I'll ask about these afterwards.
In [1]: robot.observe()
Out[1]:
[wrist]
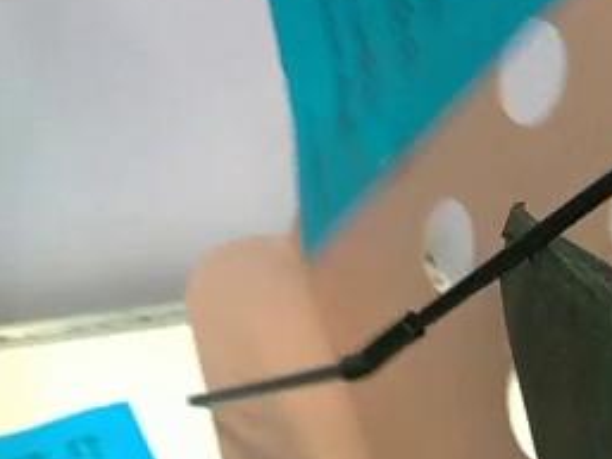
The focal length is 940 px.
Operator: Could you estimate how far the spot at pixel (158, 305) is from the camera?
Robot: around 86 cm
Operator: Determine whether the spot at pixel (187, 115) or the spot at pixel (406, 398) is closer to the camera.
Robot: the spot at pixel (406, 398)
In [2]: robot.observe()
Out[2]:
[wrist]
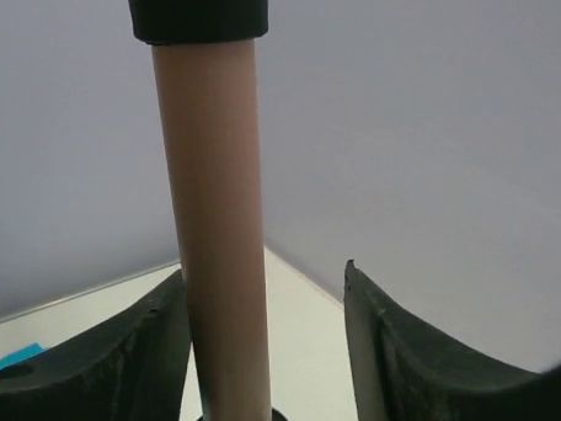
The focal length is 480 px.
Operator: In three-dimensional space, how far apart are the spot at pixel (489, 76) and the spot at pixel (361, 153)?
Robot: around 18 cm
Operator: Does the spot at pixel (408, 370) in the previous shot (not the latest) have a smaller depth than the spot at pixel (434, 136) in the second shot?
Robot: yes
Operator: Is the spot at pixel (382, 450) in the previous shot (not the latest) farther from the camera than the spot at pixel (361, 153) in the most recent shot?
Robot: no
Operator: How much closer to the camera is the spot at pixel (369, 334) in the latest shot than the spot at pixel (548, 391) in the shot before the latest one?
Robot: 3 cm
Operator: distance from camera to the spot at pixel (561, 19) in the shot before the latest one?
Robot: around 17 cm
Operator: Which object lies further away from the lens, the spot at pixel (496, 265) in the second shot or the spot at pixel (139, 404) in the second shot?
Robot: the spot at pixel (496, 265) in the second shot
